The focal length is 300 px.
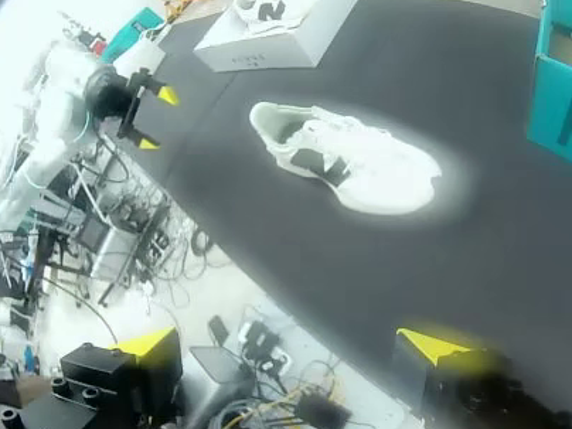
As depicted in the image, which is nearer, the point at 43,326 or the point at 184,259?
the point at 184,259

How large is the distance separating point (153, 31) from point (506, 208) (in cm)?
174.1

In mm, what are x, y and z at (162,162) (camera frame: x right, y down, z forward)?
(-345, -148, 776)

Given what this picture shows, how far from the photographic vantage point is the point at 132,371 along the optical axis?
0.074 m

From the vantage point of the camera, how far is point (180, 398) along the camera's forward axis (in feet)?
3.296

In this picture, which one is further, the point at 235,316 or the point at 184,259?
the point at 184,259

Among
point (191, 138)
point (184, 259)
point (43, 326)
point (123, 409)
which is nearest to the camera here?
point (123, 409)

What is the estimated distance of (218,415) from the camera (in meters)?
0.960

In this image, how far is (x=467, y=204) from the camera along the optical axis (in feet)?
1.105

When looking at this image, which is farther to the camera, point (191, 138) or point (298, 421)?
point (298, 421)

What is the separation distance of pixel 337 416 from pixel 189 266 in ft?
3.924

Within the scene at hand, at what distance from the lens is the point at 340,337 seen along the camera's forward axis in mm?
370

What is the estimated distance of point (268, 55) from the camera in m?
0.609

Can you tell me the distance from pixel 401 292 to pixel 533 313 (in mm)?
178

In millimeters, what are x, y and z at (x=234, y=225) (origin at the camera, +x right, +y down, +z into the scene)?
(-94, 20, 539)

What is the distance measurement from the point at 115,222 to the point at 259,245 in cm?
178.6

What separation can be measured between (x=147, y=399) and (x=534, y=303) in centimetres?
38.3

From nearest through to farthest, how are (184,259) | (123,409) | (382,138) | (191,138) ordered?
(123,409) < (382,138) < (191,138) < (184,259)

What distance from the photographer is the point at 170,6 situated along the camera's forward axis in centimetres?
369.7

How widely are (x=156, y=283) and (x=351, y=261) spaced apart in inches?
69.52

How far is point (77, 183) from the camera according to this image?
2688 millimetres

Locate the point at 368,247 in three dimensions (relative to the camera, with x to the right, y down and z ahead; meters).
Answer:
(0.112, 0.044, 0.393)

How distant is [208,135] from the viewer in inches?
27.18
